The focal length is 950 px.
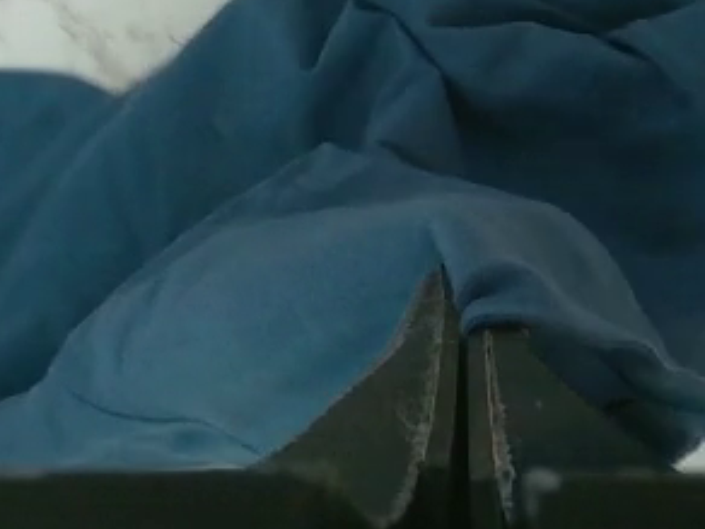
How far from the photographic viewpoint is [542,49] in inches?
11.91

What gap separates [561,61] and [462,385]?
8.65 inches

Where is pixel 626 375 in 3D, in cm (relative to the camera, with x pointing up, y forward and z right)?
(-2.0, 17.0, 5.0)

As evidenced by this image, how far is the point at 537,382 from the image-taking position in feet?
0.323

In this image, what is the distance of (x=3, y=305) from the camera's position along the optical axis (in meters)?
0.439

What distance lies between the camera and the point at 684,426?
17.4 cm

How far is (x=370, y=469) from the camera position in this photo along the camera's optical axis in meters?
0.079

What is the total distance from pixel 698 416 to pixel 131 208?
281 mm

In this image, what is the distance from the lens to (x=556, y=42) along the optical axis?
30.2cm

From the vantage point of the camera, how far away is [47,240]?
1.396 feet

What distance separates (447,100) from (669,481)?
29.1 centimetres

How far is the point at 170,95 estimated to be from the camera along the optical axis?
38.7 cm

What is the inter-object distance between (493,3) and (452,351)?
0.794 feet

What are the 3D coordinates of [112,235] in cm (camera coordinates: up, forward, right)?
(1.3, 40.9, -9.8)

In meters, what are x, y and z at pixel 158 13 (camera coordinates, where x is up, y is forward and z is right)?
(0.113, 0.428, -0.086)

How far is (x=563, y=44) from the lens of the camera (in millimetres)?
300

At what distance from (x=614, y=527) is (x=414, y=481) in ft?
0.142
